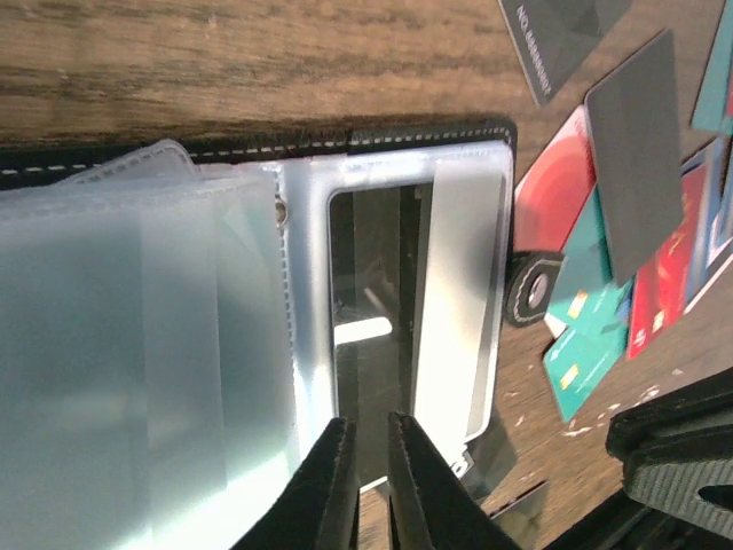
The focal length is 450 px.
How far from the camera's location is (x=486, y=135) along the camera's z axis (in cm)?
12.3

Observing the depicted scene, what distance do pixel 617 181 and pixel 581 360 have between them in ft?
0.26

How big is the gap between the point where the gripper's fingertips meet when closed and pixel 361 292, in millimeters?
34

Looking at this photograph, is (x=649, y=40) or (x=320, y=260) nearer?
(x=320, y=260)

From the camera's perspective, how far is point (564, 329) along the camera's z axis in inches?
7.23

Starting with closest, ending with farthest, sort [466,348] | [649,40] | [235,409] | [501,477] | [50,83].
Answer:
[50,83], [235,409], [466,348], [649,40], [501,477]

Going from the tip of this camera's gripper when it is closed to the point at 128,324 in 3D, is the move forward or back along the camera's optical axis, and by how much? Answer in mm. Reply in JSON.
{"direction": "back", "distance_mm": 23}

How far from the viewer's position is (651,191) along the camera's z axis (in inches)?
7.31

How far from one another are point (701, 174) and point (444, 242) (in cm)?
17.3

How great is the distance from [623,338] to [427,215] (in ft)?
0.53

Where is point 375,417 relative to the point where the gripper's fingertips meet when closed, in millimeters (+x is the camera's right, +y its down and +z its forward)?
(0, 3, 28)

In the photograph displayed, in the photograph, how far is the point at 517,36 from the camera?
12.2cm

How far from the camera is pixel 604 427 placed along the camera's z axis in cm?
24.3

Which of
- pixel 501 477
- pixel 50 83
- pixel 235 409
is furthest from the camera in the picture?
pixel 501 477

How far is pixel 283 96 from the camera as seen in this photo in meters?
0.09

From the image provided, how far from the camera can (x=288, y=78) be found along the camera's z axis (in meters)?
0.09

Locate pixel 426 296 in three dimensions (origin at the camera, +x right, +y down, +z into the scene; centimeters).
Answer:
(1.5, 0.4, 11.8)

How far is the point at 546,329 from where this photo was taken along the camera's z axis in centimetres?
17.7

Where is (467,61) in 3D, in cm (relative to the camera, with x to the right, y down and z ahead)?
(2.5, -5.6, 11.6)

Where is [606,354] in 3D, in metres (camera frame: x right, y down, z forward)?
(0.112, 0.036, 0.213)

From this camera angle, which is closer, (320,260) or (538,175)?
(320,260)

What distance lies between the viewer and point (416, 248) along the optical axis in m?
0.11

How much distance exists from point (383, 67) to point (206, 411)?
0.08 m

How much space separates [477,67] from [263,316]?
0.09 m

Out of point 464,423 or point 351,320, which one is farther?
point 464,423

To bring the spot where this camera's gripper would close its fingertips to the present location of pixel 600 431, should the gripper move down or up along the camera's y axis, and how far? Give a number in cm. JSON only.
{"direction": "down", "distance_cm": 4.8}

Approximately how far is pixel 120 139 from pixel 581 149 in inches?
5.53
